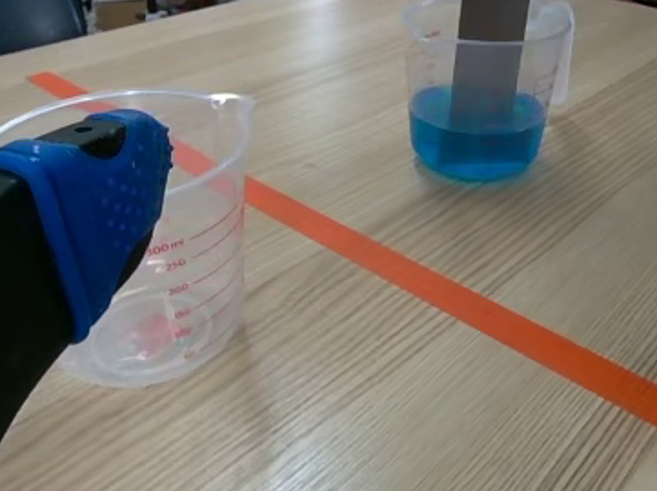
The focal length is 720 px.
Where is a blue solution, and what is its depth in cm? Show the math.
Location: (461, 146)
Opposite edges: (411, 129), (540, 141)
Apparent size = √((540 − 411)² + (141 − 129)²) = 130 px
Real size ≈ 7.2 cm
Depth = focal length × real size ÷ apparent size = 720 × 7.2 ÷ 130 = 39.9 cm
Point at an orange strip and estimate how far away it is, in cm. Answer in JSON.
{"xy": [646, 400], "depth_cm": 25.7}
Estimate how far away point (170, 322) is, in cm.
24.4
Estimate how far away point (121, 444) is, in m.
0.235
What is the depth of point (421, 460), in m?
0.231
